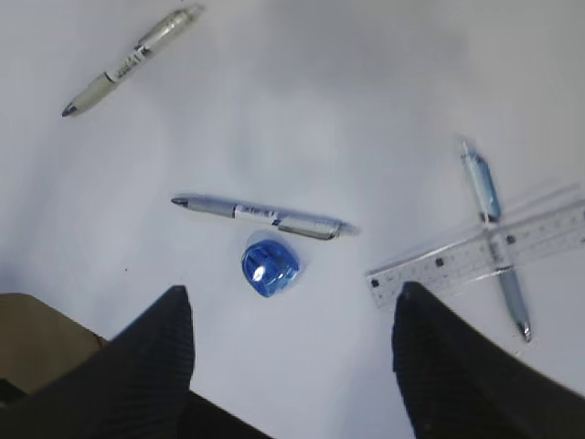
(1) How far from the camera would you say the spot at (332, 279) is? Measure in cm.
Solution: around 34.7 centimetres
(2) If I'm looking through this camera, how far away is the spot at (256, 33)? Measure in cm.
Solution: around 35.7 centimetres
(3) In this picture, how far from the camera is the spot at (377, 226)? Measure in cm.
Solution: around 33.9 centimetres
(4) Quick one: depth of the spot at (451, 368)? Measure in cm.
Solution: around 8.3 centimetres
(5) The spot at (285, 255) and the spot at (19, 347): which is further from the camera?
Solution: the spot at (19, 347)
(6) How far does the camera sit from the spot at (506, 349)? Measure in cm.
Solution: around 32.2 centimetres
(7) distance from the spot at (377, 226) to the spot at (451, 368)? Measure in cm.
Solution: around 25.8 centimetres
